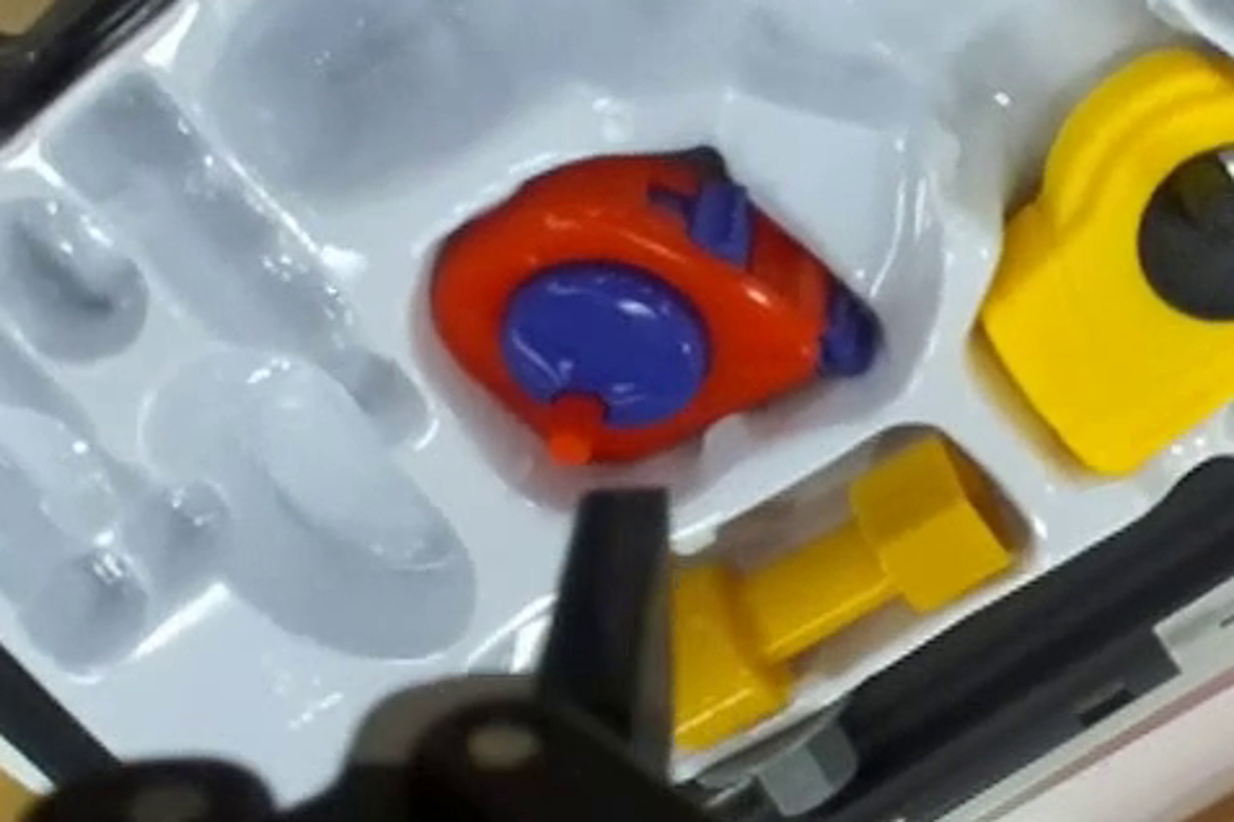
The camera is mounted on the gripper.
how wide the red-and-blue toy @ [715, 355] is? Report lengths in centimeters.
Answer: 5.9
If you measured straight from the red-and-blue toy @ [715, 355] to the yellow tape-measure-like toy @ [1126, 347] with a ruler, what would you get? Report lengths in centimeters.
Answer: 6.6
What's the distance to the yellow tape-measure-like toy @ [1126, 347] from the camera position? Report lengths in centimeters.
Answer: 29.7
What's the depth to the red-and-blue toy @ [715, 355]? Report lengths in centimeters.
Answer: 30.9
